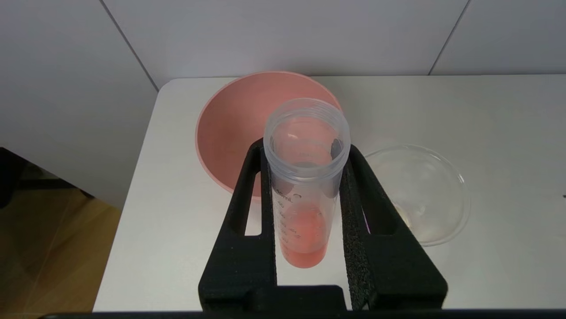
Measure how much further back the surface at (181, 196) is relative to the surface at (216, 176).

6.4 cm

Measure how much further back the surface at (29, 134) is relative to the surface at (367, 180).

45.8 cm

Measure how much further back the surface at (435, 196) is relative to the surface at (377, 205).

22.8 cm

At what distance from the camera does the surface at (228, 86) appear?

30.8 cm

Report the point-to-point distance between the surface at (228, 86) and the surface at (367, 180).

24.2 cm

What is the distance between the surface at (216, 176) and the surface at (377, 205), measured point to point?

20.9 cm

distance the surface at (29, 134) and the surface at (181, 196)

44.3 cm

